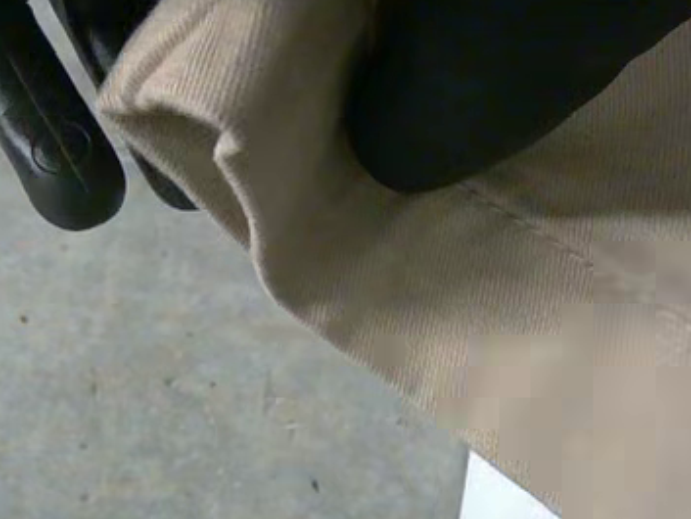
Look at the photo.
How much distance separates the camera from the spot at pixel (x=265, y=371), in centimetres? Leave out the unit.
53
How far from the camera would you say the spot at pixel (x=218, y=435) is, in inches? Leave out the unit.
21
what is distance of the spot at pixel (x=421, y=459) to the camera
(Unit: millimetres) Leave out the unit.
539
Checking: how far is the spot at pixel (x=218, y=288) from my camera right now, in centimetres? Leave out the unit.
53
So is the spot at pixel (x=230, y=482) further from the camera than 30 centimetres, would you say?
yes
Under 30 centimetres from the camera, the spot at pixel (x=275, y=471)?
no
